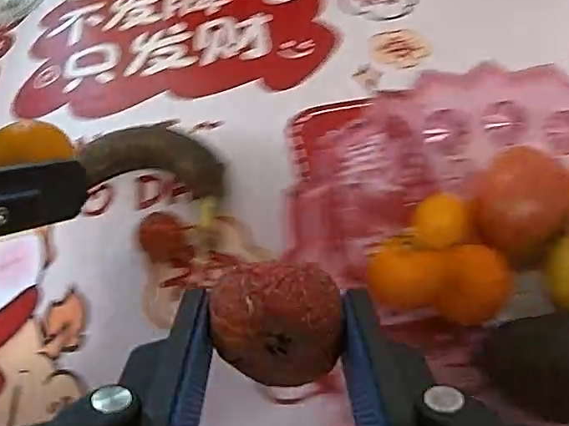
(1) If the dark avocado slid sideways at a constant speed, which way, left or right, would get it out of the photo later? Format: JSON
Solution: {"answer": "left"}
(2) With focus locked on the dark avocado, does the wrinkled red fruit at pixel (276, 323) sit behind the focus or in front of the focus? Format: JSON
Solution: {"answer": "in front of the focus"}
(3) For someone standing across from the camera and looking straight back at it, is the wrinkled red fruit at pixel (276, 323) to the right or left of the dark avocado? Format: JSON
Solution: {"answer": "right"}
